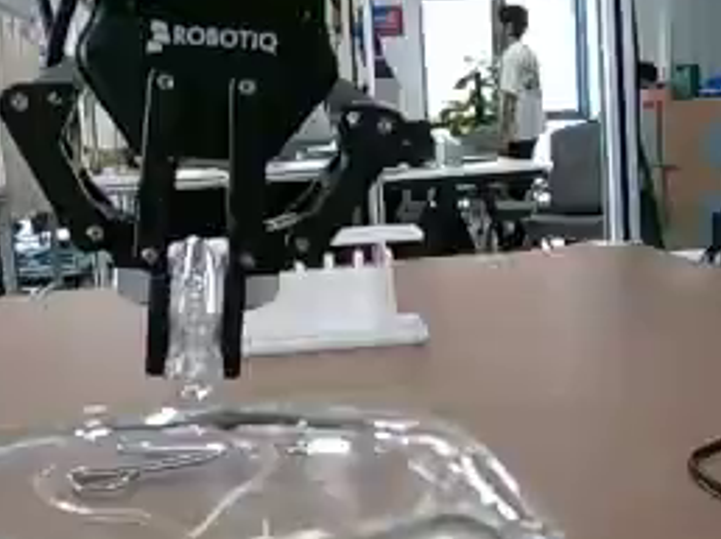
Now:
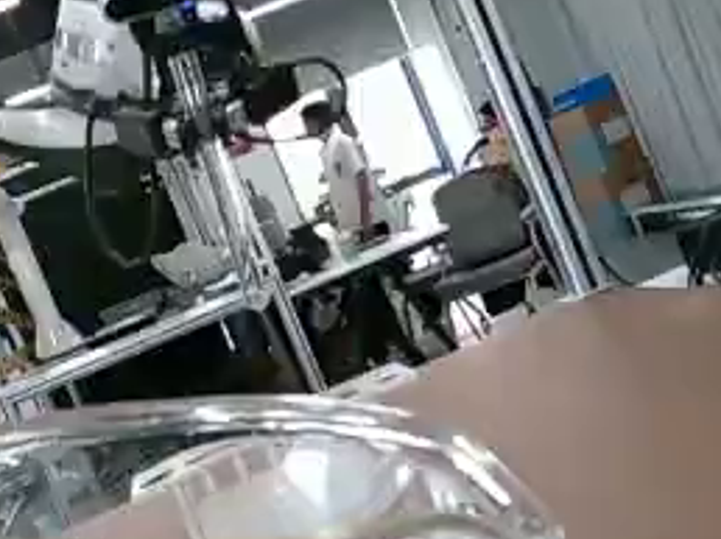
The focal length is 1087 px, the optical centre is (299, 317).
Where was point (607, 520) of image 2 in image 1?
[512, 381]
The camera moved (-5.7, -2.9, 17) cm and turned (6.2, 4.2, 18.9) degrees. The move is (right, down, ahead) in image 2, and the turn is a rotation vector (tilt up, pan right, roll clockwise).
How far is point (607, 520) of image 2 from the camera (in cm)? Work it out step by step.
In image 1: (512, 381)
Lens distortion: small
Without the rotation = (512, 381) rotated by (-6.2, -4.2, -18.9) degrees = (461, 437)
Shift in x = 461 - 607 = -146 px
Pixels from centre = 461 - 299 = 162 px
Depth = (focal length × move right - pixels from centre × move ahead) / shift = (1087 × (-5.7) - 162 × 17) / (-146) = (-6195.9 - 2754) / (-146) = -8949.9 / (-146) = 61.3 cm
